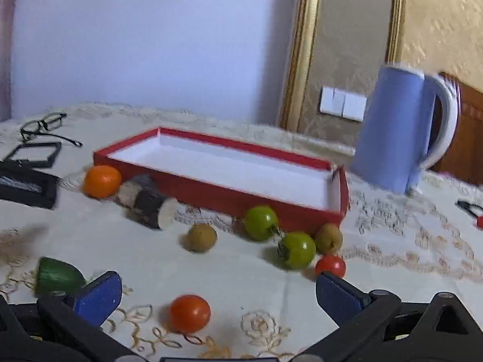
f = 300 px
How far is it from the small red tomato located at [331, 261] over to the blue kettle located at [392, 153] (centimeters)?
around 34.3 cm
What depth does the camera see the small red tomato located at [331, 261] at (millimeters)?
around 242 mm
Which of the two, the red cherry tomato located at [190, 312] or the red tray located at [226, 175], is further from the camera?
the red tray
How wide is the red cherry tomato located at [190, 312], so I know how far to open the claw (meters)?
around 0.026 m
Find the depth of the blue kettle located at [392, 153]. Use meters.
around 0.474 m
